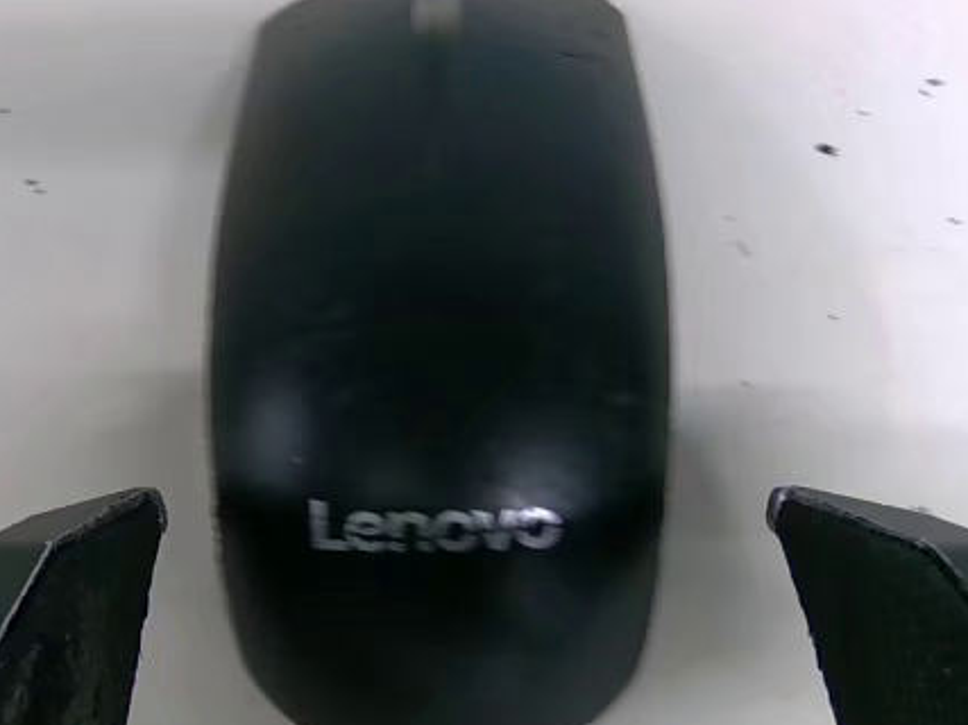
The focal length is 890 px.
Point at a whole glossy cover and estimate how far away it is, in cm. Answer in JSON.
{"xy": [440, 368], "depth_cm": 9.7}
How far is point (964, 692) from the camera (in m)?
0.068
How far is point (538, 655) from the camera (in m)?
0.093
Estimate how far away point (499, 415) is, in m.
0.095
